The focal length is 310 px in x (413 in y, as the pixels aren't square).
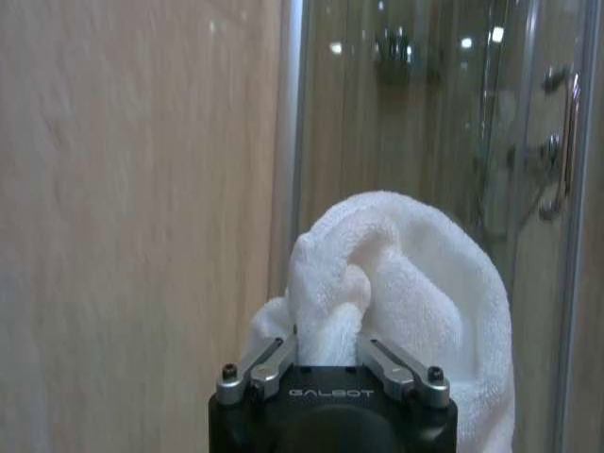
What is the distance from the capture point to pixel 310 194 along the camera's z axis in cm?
55.1

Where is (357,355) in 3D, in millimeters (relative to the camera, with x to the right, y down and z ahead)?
(26, 47, 154)

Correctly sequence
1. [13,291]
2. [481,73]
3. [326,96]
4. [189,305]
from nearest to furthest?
[13,291] < [189,305] < [481,73] < [326,96]

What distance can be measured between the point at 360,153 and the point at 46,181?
40.8 cm

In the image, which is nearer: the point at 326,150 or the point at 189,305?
the point at 189,305

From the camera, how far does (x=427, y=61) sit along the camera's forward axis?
482 mm

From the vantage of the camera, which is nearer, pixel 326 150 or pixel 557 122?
pixel 557 122

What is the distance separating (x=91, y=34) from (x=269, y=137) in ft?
0.948

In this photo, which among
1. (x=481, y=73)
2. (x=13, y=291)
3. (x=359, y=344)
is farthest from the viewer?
(x=481, y=73)

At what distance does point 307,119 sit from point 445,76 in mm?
231

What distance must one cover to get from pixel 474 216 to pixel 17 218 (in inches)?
20.44

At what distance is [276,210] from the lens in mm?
551

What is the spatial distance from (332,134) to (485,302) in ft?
1.292

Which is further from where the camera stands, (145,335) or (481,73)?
(481,73)

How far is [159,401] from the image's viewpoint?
0.368 m

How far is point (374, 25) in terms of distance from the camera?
503 mm

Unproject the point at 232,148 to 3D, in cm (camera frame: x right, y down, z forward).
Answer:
(-10.8, -9.0, 45.0)

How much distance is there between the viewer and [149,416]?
358mm

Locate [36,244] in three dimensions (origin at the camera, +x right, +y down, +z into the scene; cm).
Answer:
(-22.2, 0.9, 25.0)

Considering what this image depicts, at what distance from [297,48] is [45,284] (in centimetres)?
44.9

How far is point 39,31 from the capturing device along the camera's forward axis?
24.3 cm

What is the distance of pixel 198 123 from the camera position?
389mm

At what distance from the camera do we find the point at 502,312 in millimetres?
176
